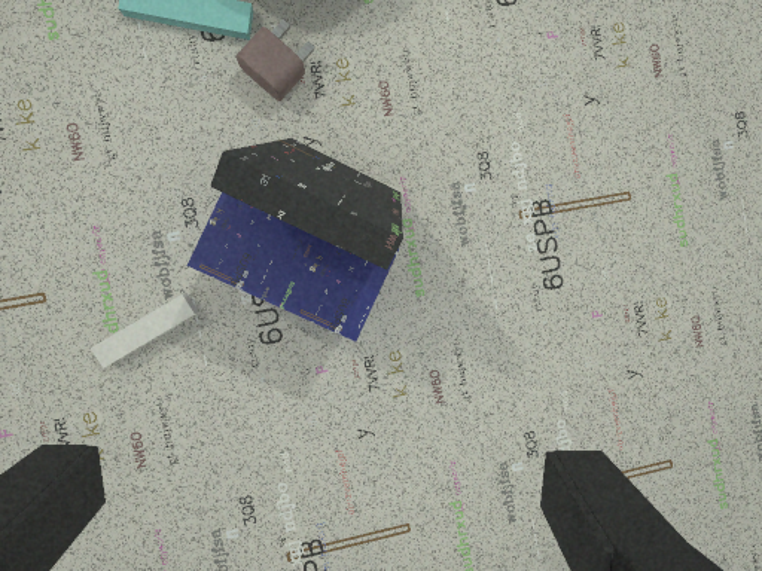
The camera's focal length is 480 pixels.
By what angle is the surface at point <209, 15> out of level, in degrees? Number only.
0

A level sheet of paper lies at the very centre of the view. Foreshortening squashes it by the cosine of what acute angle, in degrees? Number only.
7

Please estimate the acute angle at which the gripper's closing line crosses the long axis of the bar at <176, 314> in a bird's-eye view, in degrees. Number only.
32

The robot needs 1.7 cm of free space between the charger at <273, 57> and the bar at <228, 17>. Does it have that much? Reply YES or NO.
NO

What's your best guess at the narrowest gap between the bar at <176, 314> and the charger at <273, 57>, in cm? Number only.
15.2

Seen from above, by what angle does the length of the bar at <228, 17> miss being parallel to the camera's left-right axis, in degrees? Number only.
8

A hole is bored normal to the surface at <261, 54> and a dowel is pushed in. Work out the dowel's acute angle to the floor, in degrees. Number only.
90

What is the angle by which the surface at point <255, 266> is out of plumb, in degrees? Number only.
90

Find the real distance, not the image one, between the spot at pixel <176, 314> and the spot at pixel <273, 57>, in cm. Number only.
18.6

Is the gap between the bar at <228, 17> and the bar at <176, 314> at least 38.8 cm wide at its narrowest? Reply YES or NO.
NO

